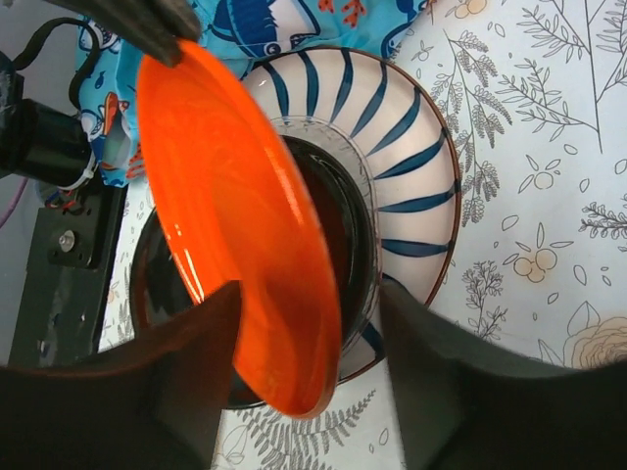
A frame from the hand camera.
For this image, determine the depth of the surface at (316, 253). 0.096 meters.
Checking: how far is the surface at (583, 250) from my camera right now? 0.166 meters.
Does the camera see the surface at (408, 255) at a greater distance than the surface at (239, 175)? Yes.
Work out how far the surface at (316, 253) is from the surface at (239, 175). 0.055 meters.
Which is the more distant of the surface at (35, 316) and the surface at (363, 174)? The surface at (35, 316).
